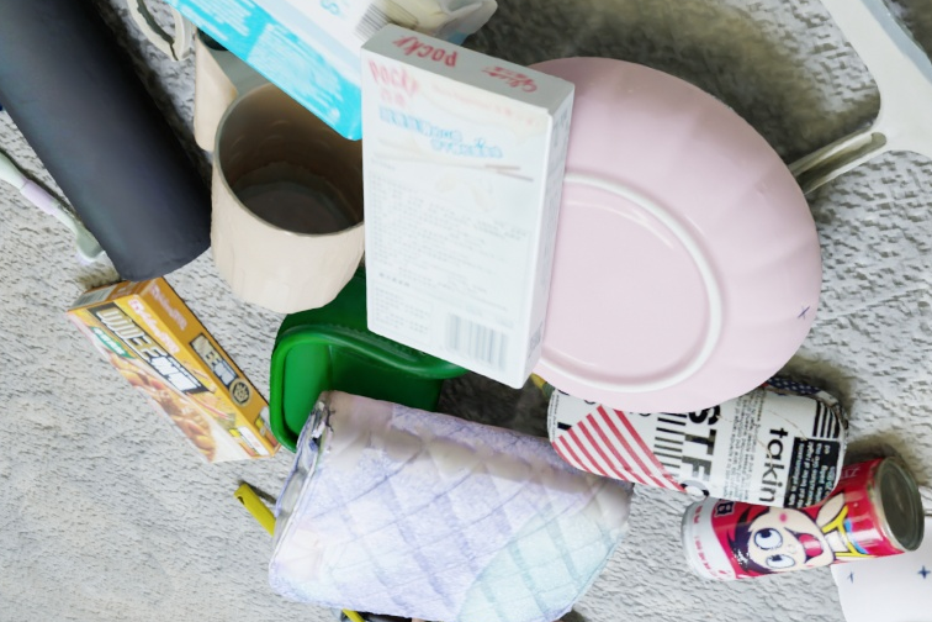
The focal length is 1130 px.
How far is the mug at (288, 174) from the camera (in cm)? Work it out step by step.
Endpoints: (199, 33), (321, 307)
Actual span ≈ 15.0 cm
Apparent span = √((321 − 199)² + (307 − 33)²) = 300 px
Depth = focal length × actual span / apparent span = 1130 × 15.0 / 300 = 56.5 cm
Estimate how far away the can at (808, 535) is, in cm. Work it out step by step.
Endpoints: (683, 547), (921, 499)
Actual span ≈ 14.1 cm
Apparent span = √((921 − 683)² + (547 − 499)²) = 243 px
Depth = focal length × actual span / apparent span = 1130 × 14.1 / 243 = 65.6 cm
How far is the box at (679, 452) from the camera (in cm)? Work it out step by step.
Endpoints: (546, 418), (845, 448)
Actual span ≈ 16.8 cm
Apparent span = √((845 − 546)² + (448 − 418)²) = 301 px
Depth = focal length × actual span / apparent span = 1130 × 16.8 / 301 = 63.1 cm
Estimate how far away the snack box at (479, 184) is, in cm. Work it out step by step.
Endpoints: (477, 51), (440, 359)
Actual span ≈ 13.5 cm
Apparent span = √((477 − 440)² + (359 − 51)²) = 310 px
Depth = focal length × actual span / apparent span = 1130 × 13.5 / 310 = 49.2 cm
